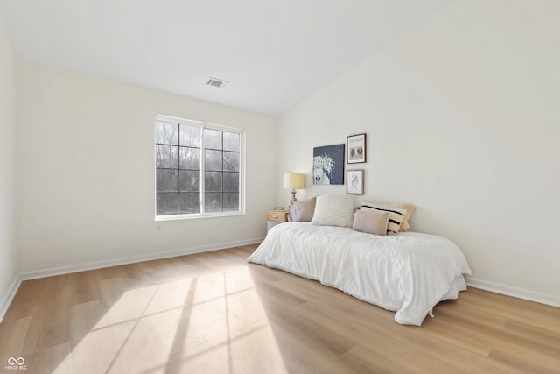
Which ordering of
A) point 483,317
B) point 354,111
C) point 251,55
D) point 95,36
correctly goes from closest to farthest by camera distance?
point 483,317 → point 95,36 → point 251,55 → point 354,111

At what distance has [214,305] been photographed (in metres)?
2.40

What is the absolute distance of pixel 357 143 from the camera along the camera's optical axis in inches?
155

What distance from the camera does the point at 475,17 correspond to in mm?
2859

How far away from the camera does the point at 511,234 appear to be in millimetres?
2686

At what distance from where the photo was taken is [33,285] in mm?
2814

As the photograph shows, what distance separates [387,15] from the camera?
3.02m

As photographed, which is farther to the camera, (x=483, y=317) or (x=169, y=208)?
(x=169, y=208)

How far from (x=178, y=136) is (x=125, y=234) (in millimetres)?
1650

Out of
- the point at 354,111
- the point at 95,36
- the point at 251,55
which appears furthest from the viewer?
the point at 354,111

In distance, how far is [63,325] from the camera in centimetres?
204

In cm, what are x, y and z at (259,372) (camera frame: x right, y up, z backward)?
(-12, -107, -153)

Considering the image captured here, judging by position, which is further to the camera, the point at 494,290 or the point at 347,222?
the point at 347,222

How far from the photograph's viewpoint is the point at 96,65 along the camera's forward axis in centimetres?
319

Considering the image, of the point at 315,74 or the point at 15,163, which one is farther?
the point at 315,74

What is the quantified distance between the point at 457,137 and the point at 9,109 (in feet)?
15.4

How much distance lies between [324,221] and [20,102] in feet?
12.7

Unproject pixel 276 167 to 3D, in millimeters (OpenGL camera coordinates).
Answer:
(-80, 391, -5375)

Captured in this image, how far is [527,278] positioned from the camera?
8.54ft

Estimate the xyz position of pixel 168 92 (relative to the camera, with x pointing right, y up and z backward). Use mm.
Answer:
(-1683, 1426, -3998)

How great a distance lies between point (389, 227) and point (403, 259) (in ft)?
2.52

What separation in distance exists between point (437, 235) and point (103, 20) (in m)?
4.26

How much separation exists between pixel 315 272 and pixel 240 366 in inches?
62.1
